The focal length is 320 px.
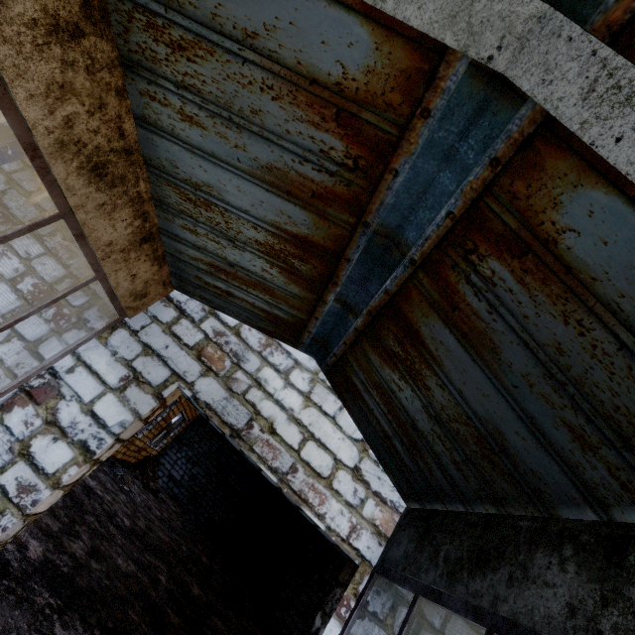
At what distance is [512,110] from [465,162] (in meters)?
0.25

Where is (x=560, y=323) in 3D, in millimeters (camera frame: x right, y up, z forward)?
(1063, -28, 1392)

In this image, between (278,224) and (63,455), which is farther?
(63,455)

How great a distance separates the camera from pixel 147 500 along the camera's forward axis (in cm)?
1177

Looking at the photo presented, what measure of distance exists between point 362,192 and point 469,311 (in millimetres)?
898

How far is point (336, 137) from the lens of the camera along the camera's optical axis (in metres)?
1.64

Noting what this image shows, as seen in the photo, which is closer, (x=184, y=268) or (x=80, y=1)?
(x=80, y=1)

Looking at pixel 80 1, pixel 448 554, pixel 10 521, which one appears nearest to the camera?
pixel 80 1

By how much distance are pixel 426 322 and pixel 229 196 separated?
1.60m

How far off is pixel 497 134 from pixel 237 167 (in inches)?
57.1

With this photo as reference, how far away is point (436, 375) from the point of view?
2154 mm

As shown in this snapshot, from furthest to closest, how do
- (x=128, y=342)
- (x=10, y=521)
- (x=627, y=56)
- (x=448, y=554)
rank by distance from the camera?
1. (x=128, y=342)
2. (x=10, y=521)
3. (x=448, y=554)
4. (x=627, y=56)

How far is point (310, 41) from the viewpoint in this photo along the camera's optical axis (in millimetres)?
1364

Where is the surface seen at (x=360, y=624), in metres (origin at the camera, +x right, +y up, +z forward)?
(0.37, -2.60, 2.69)

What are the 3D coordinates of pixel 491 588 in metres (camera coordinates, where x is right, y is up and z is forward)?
(0.98, -1.52, 1.78)

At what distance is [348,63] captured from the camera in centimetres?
137

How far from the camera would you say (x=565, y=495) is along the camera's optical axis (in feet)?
5.55

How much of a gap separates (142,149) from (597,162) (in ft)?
8.27

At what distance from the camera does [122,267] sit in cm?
280

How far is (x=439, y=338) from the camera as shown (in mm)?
2006

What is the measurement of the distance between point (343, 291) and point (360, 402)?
1.25 meters

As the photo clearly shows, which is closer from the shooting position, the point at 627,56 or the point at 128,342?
the point at 627,56

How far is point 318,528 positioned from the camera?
3.07m
